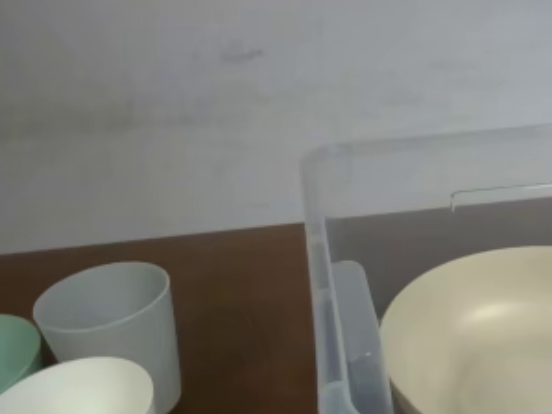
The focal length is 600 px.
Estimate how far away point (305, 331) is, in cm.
44.8
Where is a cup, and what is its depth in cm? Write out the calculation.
Position in the image: (106, 328)
Edges: (52, 349), (173, 336)
Size in pixels = sqrt((173 - 52)^2 + (349 - 336)^2) = 122 px
Real size: about 6.5 cm
Depth = focal length * real size / size in pixels = 600 * 6.5 / 122 = 32.0 cm
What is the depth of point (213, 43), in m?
0.531
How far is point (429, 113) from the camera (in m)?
0.582
